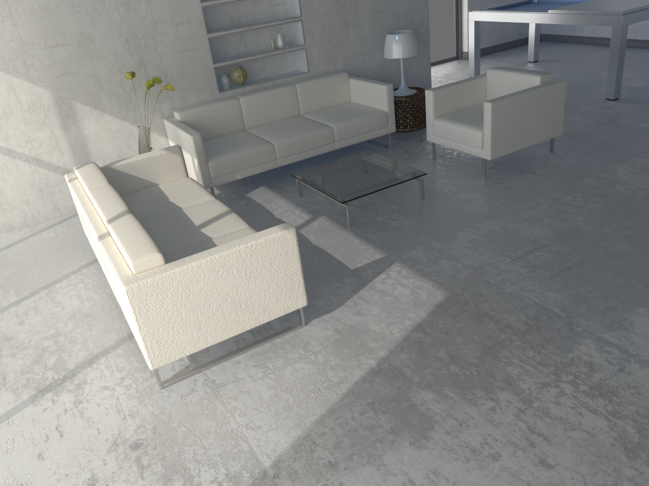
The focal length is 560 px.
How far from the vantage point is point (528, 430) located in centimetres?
213

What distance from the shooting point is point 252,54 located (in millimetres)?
5230

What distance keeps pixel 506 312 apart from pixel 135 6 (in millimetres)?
3704

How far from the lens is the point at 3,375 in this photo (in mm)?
2851

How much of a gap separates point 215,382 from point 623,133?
4149mm

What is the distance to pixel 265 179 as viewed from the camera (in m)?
4.93

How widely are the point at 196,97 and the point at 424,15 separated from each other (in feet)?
8.50

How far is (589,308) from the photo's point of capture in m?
2.75

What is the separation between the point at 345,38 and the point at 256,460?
4.42 metres

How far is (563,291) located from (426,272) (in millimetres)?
734

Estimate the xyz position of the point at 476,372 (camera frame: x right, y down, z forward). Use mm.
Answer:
(664, 565, 2449)

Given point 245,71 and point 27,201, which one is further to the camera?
point 245,71

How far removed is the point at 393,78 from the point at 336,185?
7.85 feet

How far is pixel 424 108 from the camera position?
18.5 ft

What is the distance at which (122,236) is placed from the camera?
8.49 feet

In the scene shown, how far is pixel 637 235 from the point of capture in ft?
10.9

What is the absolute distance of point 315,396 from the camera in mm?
2439

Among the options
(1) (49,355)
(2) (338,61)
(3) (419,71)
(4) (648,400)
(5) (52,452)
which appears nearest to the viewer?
(4) (648,400)

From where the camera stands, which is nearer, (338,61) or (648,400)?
(648,400)

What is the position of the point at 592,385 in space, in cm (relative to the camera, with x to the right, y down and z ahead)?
(110, 58, 230)

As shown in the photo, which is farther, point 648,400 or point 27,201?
point 27,201

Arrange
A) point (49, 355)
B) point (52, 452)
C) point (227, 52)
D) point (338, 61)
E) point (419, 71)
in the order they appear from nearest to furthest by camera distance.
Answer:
point (52, 452) → point (49, 355) → point (227, 52) → point (338, 61) → point (419, 71)

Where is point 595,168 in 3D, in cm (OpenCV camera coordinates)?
(206, -57, 427)
